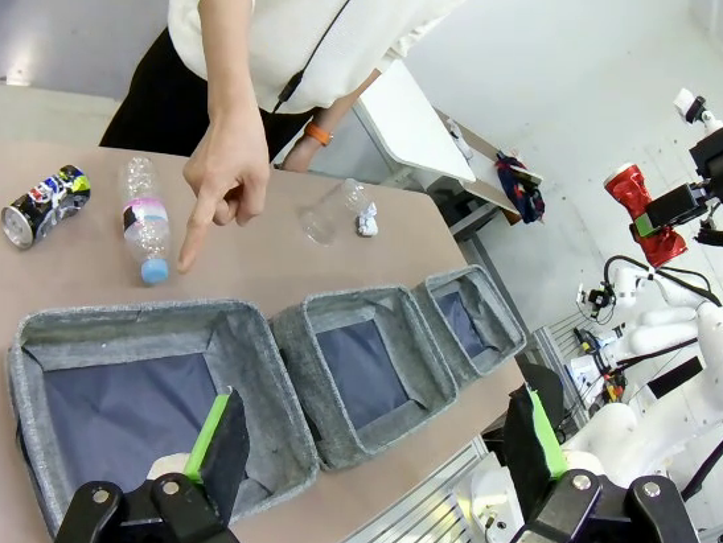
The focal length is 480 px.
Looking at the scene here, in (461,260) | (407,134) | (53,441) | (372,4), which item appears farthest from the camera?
(407,134)

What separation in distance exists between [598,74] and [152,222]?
371.2 centimetres

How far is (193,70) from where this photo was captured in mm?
722

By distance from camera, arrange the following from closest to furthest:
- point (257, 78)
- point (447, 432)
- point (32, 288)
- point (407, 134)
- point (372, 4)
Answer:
point (32, 288), point (372, 4), point (257, 78), point (447, 432), point (407, 134)

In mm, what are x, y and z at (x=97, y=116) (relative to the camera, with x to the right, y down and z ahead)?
(-1126, -665, 1763)

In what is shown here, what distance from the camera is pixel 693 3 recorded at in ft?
8.476

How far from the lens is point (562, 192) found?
11.491 feet

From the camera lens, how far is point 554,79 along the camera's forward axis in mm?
3107

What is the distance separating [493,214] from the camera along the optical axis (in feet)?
11.326

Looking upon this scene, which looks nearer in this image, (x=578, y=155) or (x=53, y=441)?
(x=53, y=441)

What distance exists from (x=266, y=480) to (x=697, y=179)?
3.546m

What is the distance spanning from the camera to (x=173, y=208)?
636 millimetres

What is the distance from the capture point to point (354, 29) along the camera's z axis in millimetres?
713

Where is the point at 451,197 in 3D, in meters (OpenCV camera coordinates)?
(0.703, -0.578, 3.679)

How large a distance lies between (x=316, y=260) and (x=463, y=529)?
0.667 m

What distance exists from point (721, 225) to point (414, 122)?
260.8 cm

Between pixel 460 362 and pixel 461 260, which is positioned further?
pixel 461 260

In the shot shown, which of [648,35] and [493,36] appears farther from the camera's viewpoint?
[648,35]

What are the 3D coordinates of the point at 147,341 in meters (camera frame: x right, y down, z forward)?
(-0.238, 0.078, 0.494)

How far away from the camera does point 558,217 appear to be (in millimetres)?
3536

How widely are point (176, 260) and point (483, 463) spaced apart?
88.2 cm

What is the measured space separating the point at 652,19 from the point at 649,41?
24.0cm

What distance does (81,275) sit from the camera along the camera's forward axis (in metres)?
0.481
